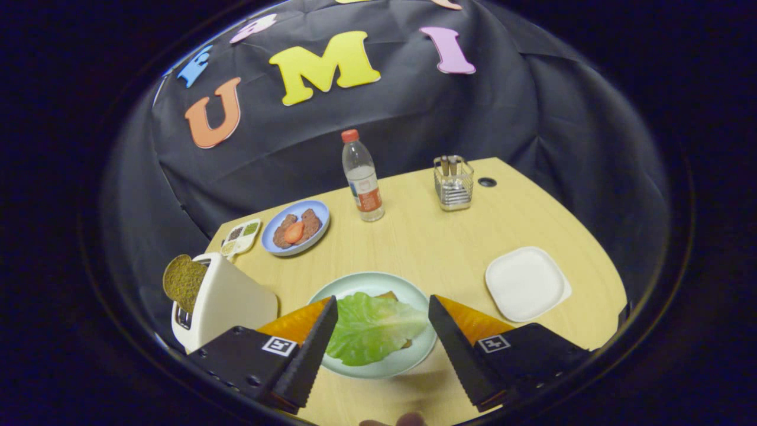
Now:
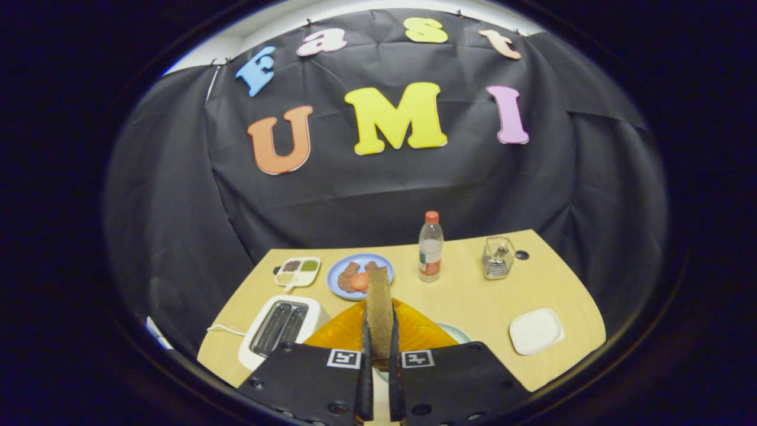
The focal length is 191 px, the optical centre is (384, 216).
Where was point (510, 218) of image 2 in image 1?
[471, 151]
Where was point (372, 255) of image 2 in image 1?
[309, 202]
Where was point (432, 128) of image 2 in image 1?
[361, 66]
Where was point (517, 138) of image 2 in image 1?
[461, 69]
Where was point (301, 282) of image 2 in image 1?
[242, 248]
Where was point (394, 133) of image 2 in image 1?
[321, 78]
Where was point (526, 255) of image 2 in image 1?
[492, 182]
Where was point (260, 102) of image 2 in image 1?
[195, 89]
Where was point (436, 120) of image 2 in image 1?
[365, 59]
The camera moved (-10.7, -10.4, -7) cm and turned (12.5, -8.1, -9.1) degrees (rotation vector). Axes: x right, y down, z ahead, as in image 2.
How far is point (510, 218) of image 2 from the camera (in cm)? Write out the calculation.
Match in image 1: (471, 151)
Lens distortion: too large to triangulate
Estimated depth: about 78.6 cm
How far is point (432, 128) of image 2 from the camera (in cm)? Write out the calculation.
Match in image 1: (361, 66)
Lens distortion: too large to triangulate
Estimated depth: about 64.8 cm
